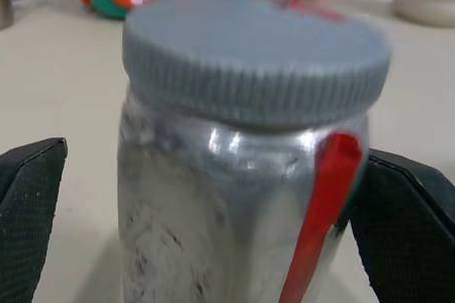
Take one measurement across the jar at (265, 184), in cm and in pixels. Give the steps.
Real size ≈ 4.1 cm
Opposite edges: (118, 179), (352, 188)
Size in the image = √((352 − 118)² + (188 − 179)²) = 234 px
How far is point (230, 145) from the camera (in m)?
0.06
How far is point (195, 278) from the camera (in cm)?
7.3
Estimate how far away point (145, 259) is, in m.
0.08
